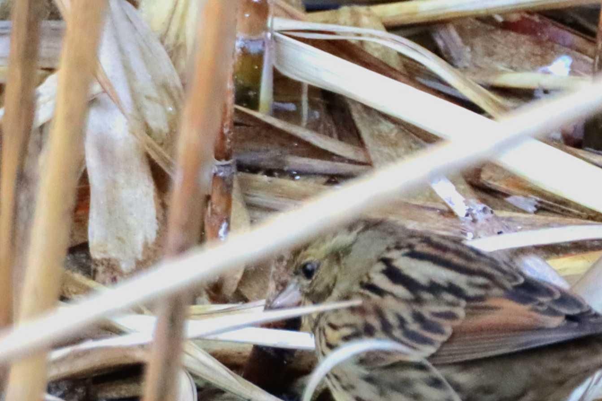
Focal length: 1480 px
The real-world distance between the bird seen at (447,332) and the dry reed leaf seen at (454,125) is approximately 0.089 metres.
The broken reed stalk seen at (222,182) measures 0.008 metres across.
